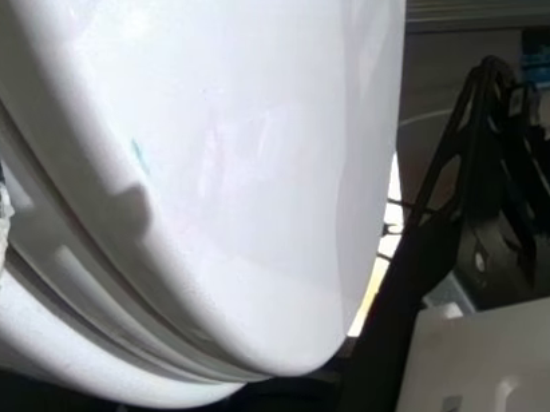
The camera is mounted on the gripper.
Depth-wise, which is further back, the spot at (517, 135) or the spot at (447, 387)? Tell me briefly. The spot at (517, 135), I'd say.
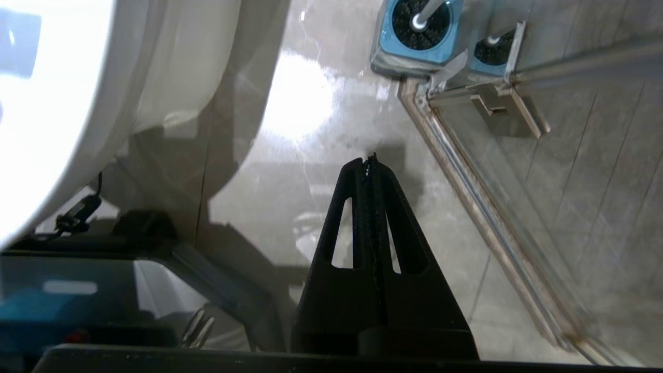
Depth-wise, which is further back, the spot at (150, 14) or the spot at (228, 256)? Tell me briefly. The spot at (228, 256), I'd say.
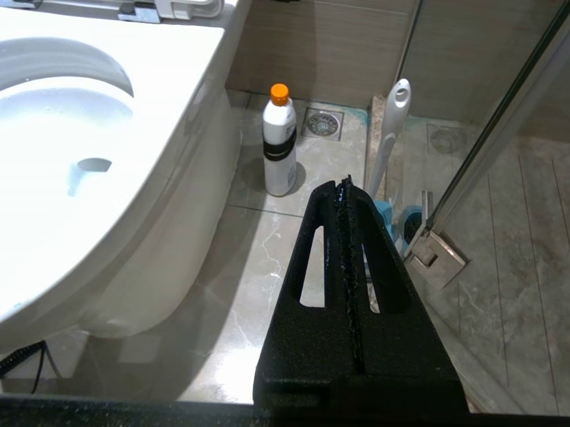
Depth-wise, which is further back, the spot at (13, 337) or the spot at (365, 31)? Tell me briefly. The spot at (365, 31), I'd say.
